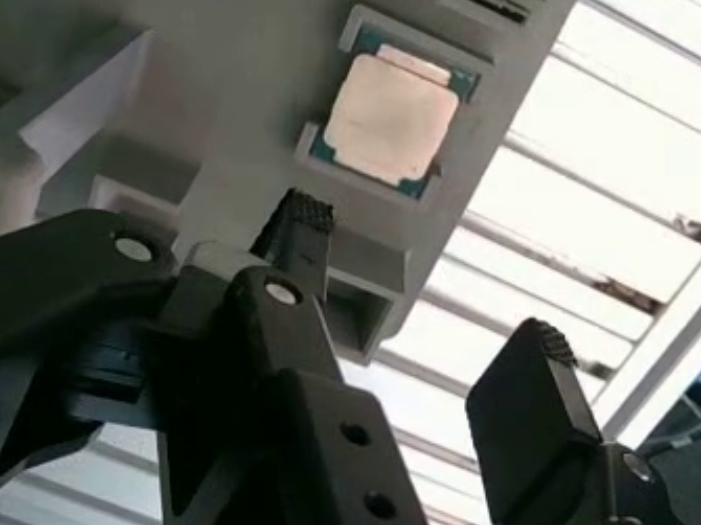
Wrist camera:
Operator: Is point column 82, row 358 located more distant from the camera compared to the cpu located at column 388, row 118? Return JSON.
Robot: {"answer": false}
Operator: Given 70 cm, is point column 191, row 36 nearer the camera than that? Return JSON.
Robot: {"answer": true}
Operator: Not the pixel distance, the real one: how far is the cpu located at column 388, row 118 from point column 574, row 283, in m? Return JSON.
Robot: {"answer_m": 0.12}
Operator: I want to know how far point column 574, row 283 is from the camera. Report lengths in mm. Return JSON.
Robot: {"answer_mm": 371}
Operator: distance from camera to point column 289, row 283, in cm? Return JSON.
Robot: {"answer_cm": 12}
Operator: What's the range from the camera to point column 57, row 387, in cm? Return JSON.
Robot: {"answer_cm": 10}
